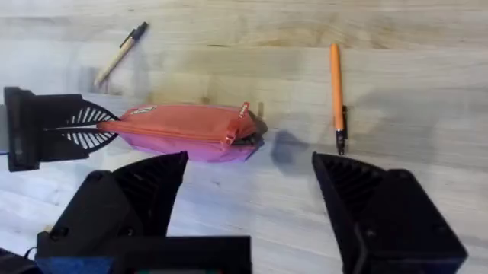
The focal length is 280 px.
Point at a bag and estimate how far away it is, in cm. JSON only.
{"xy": [210, 132], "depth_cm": 34.7}
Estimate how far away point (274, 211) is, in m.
0.407
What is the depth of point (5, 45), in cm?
57.9
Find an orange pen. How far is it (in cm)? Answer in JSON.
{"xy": [339, 107], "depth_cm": 36.1}
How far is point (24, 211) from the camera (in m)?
0.582
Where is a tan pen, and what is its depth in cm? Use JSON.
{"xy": [134, 35], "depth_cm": 46.2}
